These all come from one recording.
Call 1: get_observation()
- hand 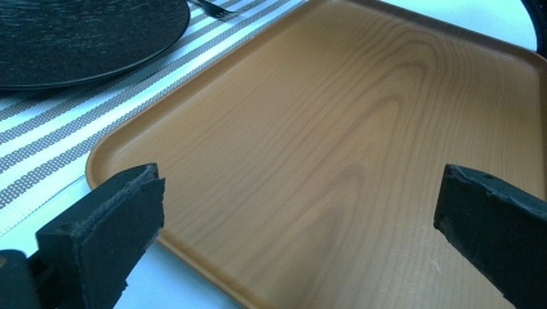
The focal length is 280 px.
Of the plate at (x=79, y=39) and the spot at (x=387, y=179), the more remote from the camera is the plate at (x=79, y=39).
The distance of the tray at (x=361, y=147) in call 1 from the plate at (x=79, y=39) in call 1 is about 0.264 m.
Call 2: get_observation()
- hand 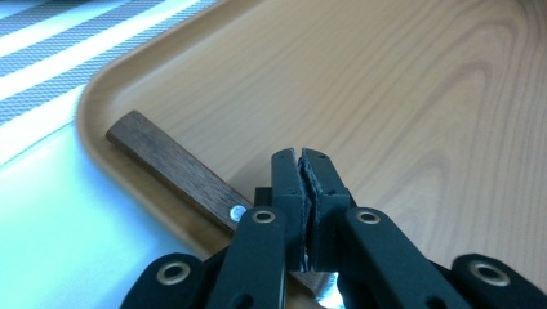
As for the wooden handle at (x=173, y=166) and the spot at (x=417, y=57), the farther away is the spot at (x=417, y=57).
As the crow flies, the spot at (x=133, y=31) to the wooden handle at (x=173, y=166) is 0.089 m.
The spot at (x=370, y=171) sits 0.134 m from the camera.
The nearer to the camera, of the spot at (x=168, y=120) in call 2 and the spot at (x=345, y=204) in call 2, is the spot at (x=345, y=204) in call 2.
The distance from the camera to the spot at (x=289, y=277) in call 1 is 0.143 m.
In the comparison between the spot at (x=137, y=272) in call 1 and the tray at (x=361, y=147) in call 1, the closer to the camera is the spot at (x=137, y=272) in call 1.
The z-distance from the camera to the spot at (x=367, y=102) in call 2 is 0.154 m.
